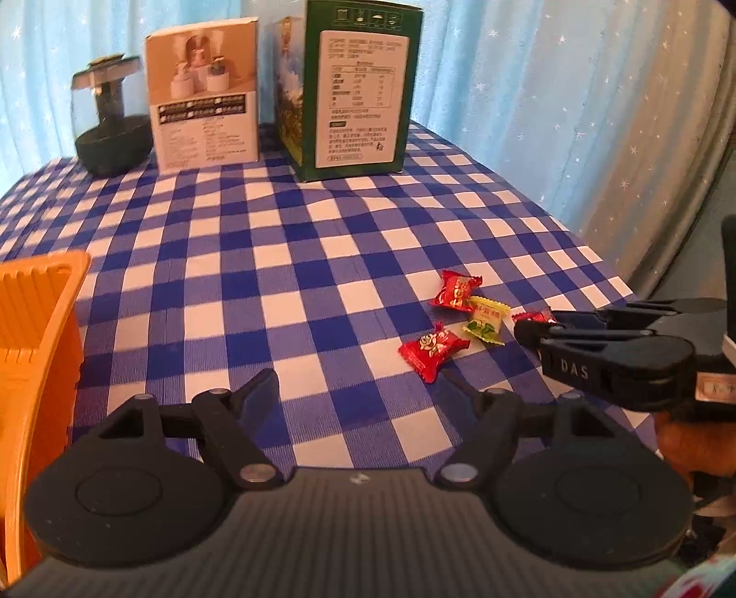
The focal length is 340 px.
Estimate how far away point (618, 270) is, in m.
0.905
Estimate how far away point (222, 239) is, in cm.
27.5
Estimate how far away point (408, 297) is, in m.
0.250
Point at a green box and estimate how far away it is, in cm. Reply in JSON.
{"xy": [343, 59], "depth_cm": 27.6}
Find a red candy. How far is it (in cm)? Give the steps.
Location: (425, 353)
Edge pixels: (413, 367), (450, 330)
Span in pixels = √((450 - 413)² + (367 - 330)²) = 52 px
Real span ≈ 3.2 cm
Distance from the camera = focal length · real span / span in pixels = 340 · 3.2 / 52 = 20.9 cm
